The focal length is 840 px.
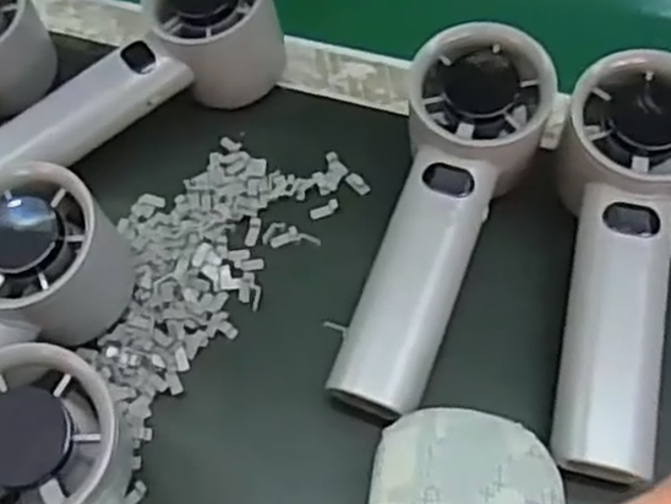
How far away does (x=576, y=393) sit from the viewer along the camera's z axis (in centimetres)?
31.0

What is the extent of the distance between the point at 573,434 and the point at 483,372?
0.04 m

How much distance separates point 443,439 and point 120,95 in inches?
7.83

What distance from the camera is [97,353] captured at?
33.3 centimetres

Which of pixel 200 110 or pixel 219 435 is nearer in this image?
pixel 219 435

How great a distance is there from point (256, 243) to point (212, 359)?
0.180 feet

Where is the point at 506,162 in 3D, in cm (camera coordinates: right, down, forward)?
(6.9, -3.7, 34.6)

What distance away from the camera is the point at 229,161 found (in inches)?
15.16

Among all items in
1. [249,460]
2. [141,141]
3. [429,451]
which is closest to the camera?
[429,451]

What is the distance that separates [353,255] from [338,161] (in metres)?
0.05

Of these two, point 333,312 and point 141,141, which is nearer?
point 333,312

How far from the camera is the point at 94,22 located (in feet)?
1.45

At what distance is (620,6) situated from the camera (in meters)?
1.12

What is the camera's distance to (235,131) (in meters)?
0.40

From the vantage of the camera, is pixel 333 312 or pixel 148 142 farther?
pixel 148 142

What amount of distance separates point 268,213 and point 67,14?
17.9cm

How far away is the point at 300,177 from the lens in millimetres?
381

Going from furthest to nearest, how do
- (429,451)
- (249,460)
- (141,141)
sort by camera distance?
(141,141) → (249,460) → (429,451)

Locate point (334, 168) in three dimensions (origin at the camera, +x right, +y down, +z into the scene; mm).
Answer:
(-1, -38, 383)

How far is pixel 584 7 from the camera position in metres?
1.13

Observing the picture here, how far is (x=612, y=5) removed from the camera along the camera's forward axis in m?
1.12

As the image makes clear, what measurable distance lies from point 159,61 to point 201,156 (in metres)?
0.05

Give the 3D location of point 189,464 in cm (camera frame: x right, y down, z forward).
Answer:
(-5.5, 7.8, 31.7)
